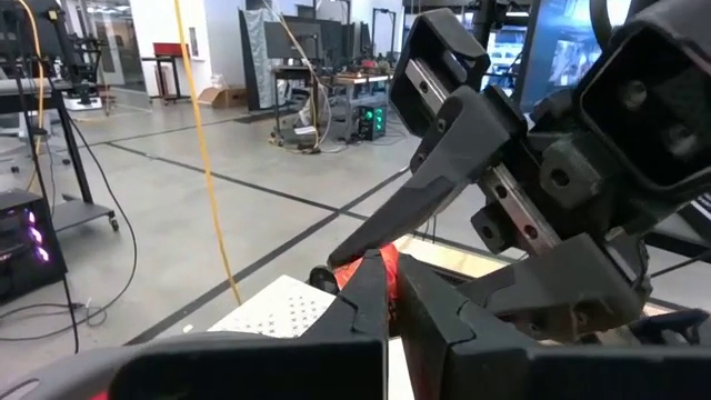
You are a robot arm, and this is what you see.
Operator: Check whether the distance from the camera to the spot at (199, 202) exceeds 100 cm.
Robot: Yes.
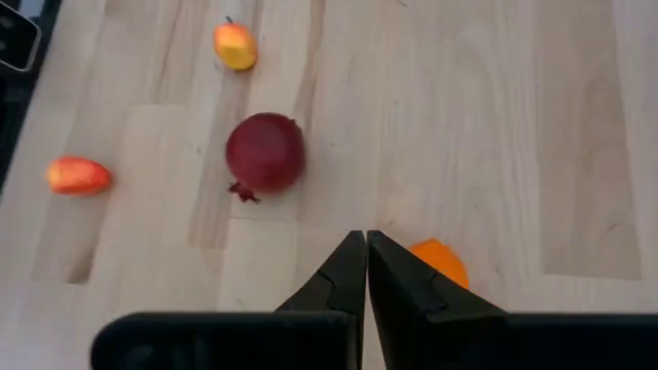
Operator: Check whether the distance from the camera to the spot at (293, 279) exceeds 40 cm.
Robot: No.
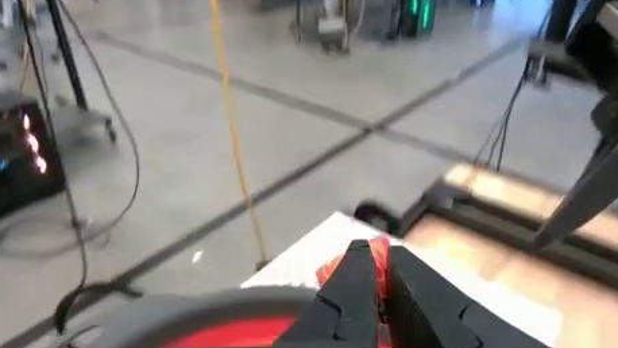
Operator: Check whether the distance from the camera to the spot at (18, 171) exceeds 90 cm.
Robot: Yes.
